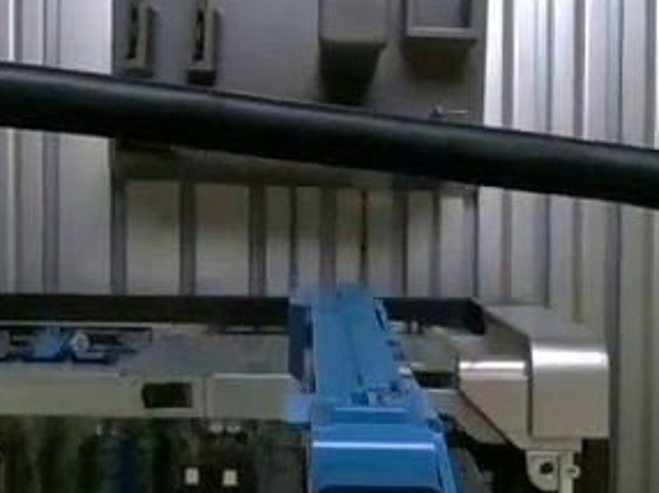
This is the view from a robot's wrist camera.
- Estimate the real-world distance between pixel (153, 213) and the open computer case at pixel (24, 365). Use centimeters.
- 16.8 centimeters
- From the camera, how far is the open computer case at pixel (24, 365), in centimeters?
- 36.0 centimeters
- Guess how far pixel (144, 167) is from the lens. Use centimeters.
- 50.5 centimeters
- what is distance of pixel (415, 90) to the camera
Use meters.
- 0.502 meters
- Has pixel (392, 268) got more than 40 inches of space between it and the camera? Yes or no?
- no
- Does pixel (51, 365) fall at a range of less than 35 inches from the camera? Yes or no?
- yes
